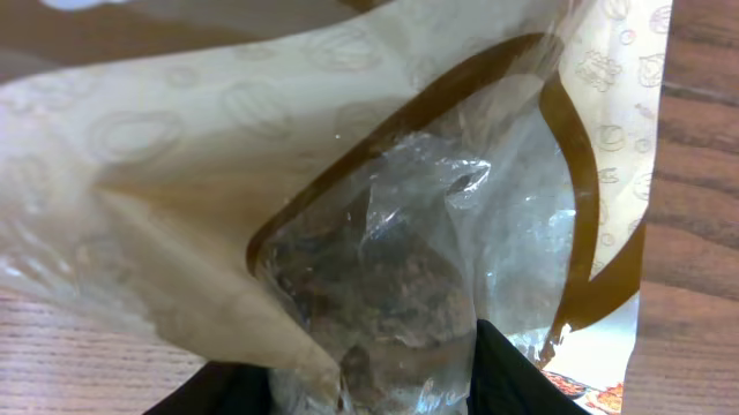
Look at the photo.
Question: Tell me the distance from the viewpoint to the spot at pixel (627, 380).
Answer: I'd say 125 mm.

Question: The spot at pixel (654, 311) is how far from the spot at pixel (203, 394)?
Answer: I'd say 126 mm.

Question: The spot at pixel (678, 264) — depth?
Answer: Its depth is about 107 mm.

